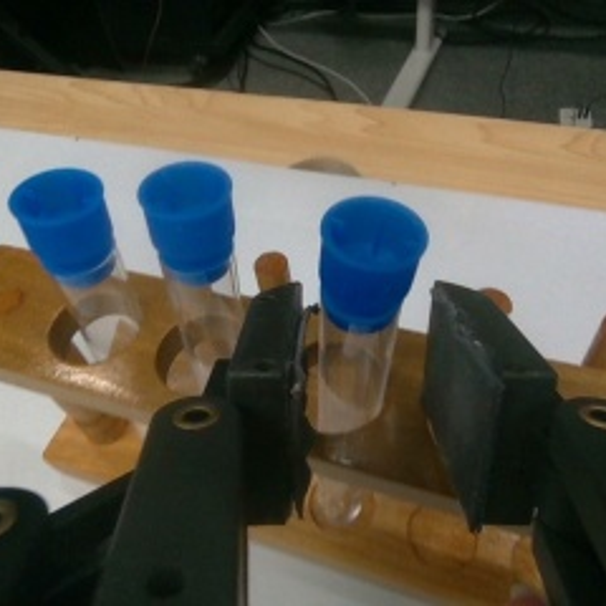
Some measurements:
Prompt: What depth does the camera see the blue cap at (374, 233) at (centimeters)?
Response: 7.6 cm

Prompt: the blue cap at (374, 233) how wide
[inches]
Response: 0.5 in

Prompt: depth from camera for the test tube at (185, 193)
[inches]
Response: 3.8 in

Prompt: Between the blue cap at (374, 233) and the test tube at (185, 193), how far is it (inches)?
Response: 1.5 in

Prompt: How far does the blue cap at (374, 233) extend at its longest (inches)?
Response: 0.7 in

